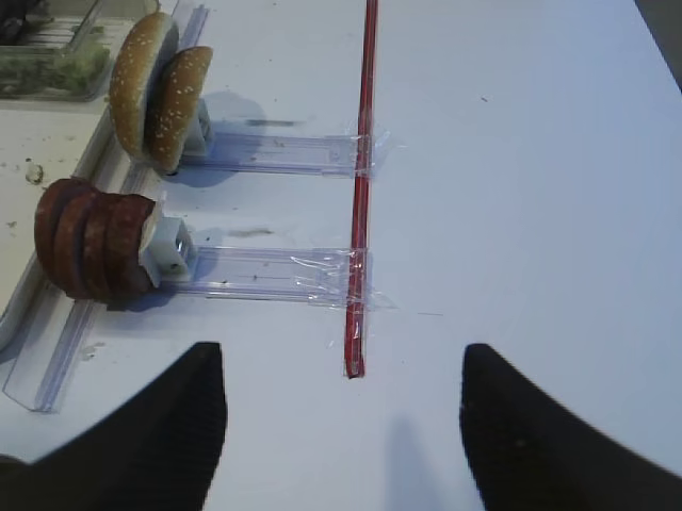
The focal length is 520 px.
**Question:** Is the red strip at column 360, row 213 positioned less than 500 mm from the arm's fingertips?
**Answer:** Yes

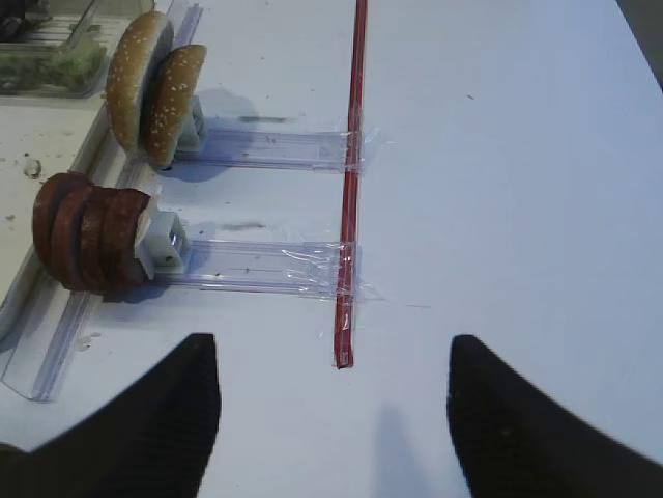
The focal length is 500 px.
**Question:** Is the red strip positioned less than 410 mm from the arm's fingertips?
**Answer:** Yes

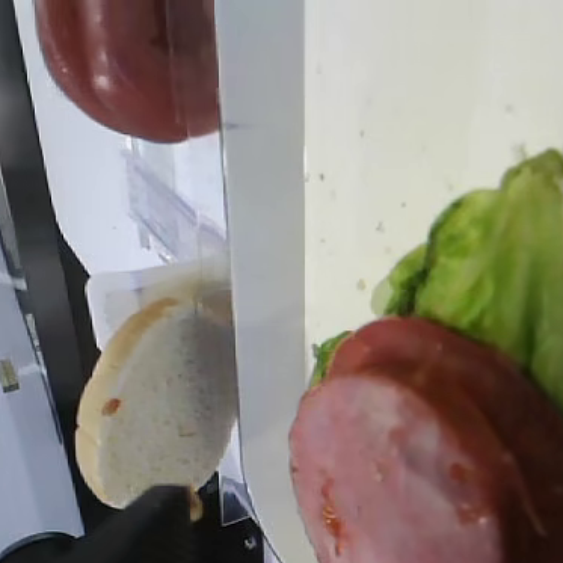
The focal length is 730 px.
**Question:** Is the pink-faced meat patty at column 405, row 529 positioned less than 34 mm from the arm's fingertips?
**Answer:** Yes

